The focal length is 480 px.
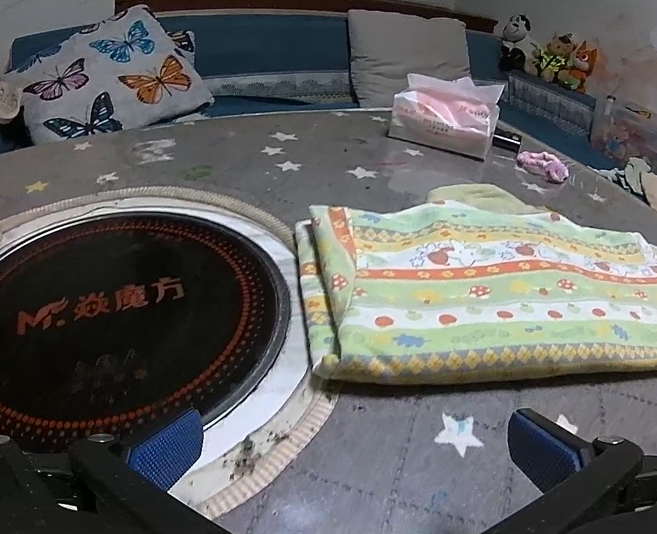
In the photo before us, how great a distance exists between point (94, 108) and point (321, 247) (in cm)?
131.2

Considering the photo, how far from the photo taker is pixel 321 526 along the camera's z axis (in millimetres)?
171

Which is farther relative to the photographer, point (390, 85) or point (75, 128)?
point (390, 85)

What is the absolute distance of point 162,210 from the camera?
1.245 ft

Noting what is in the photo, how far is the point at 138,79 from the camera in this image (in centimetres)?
137.4

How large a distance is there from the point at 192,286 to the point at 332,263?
0.093m

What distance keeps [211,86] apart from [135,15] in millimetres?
436

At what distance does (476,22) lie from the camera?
2493 millimetres

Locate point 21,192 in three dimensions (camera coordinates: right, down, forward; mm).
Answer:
(-302, -77, 393)

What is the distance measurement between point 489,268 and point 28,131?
57.67 inches

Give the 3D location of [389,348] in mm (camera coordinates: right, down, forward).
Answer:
(30, 40, 229)

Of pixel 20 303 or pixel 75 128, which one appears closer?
pixel 20 303

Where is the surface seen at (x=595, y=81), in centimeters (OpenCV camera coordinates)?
(129.3, -93.8, 194.7)

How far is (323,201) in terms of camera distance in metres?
0.405

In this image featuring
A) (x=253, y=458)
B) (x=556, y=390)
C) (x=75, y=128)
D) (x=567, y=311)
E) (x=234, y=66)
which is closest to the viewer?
(x=253, y=458)

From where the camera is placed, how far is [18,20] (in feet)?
4.604

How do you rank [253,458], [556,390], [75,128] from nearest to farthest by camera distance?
[253,458], [556,390], [75,128]

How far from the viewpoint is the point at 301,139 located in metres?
0.532

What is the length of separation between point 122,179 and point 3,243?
0.136 metres

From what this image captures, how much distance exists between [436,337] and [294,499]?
10.9cm

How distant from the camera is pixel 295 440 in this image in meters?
0.206

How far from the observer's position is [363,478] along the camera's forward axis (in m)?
0.191

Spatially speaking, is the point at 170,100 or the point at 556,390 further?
the point at 170,100
